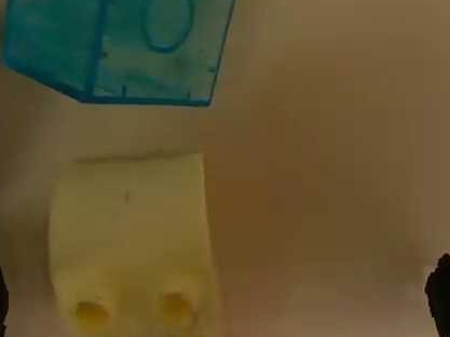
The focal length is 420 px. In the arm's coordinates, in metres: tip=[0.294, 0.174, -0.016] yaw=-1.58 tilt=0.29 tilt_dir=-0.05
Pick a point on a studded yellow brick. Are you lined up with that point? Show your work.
Studded yellow brick: pixel (132, 230)
Going straight down, the gripper lands at: (209, 284)
Gap right in the image ≈ -0.017 m
Gap up in the image ≈ 0.013 m
Image right, in the arm's axes = (cos(yaw), sin(yaw)) = (cos(-1.58), sin(-1.58)) = (-0.009, -1.000)
Image up, in the arm's axes = (-sin(yaw), cos(yaw)) = (1.000, -0.009)
Move = gap right × image right + gap up × image up = -0.017 × (-0.009, -1.000) + 0.013 × (1.000, -0.009) = (0.013, 0.017) m
Goal = tip + move = (0.294, 0.174) + (0.013, 0.017) = (0.307, 0.191) m
Length of the move = √(0.013² + 0.017²) = 0.021 m
Lined up (within 0.02 m)? 0.021 ≥ 0.02, so no
